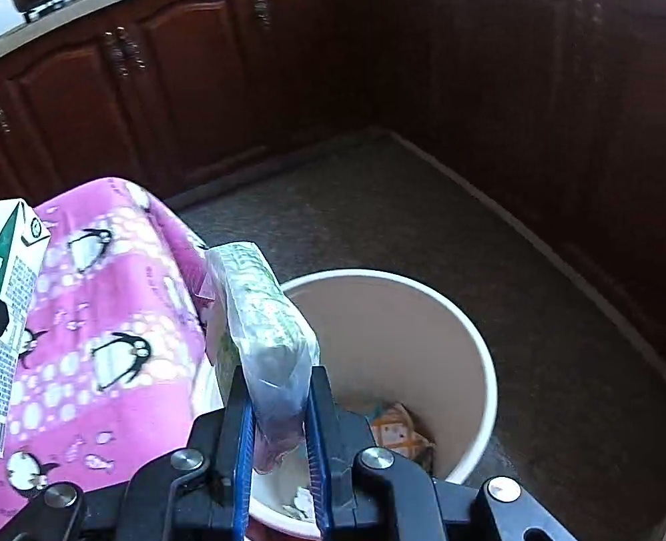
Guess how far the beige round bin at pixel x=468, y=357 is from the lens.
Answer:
~0.372 meters.
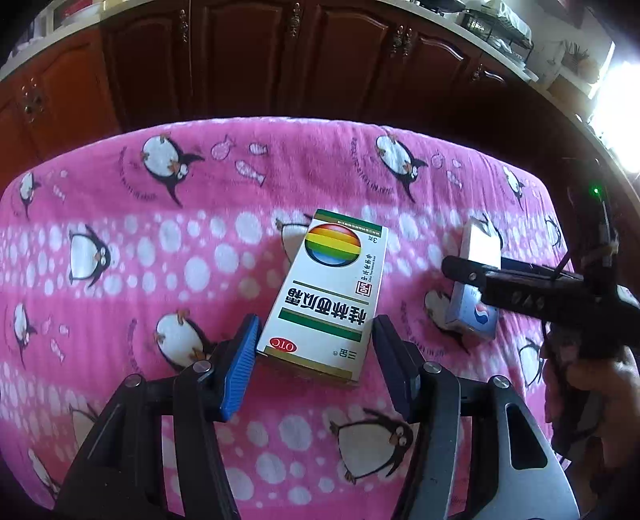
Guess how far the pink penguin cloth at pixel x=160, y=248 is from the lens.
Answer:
~0.157 meters.
